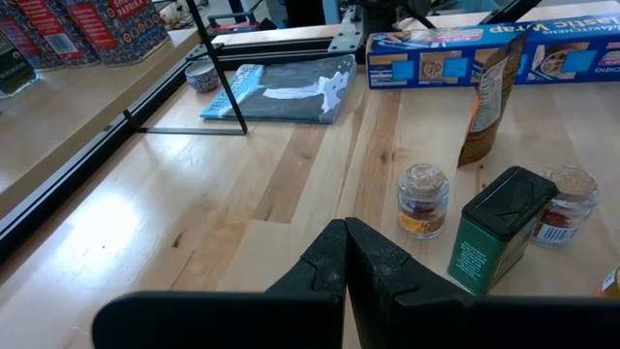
<question>What distance is the green tin @ (499, 228) from the camera at?</question>
<answer>Somewhere near 181 mm.</answer>
<question>what's the side-to-side gap from the fingers to the green tin @ (499, 228)</question>
<answer>About 98 mm right, I think.</answer>
